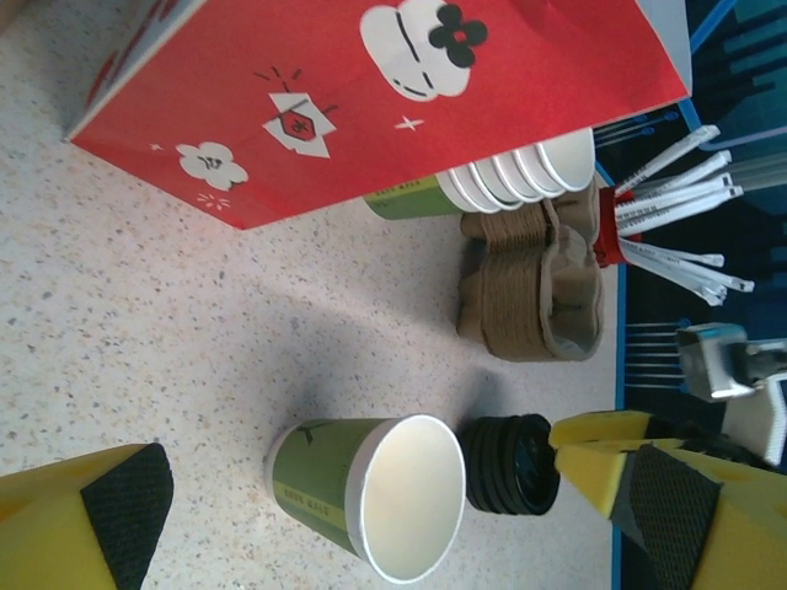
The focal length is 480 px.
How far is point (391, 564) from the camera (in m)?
0.259
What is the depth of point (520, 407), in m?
0.566
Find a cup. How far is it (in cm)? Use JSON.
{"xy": [397, 519], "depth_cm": 29.4}
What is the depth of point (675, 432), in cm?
29.2
